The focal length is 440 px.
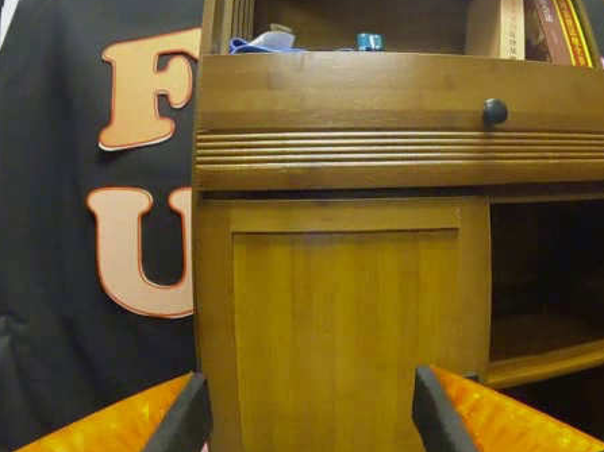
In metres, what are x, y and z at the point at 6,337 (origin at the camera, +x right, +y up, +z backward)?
(-0.655, -0.304, -0.774)

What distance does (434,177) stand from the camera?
0.382 meters

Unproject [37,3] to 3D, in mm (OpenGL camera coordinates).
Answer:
(-765, 692, -902)

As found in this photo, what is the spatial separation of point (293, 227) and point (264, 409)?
20.6 cm

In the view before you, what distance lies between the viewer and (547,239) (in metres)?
0.718

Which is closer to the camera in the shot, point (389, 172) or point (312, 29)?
point (389, 172)

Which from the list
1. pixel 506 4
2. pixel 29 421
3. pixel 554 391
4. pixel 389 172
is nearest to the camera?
pixel 389 172

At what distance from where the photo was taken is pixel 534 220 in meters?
0.715

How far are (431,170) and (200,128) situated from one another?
21.9 cm

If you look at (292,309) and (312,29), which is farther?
(312,29)

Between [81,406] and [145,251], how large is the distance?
0.496 m

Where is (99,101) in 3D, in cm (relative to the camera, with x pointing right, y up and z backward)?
(-46.9, 31.3, -87.7)

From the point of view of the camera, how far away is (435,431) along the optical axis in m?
0.120

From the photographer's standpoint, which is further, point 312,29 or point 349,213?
point 312,29

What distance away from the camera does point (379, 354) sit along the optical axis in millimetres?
395

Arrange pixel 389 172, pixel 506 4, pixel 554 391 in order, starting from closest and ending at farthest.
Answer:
pixel 389 172 → pixel 506 4 → pixel 554 391

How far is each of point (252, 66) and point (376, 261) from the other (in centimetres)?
24.2

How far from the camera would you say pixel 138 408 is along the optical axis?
0.397 feet

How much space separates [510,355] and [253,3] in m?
0.842

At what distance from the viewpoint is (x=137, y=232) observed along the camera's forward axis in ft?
2.800

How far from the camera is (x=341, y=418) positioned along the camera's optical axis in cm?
39.2

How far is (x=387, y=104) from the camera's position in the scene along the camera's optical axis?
1.264 feet

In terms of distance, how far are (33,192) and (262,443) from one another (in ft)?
2.643
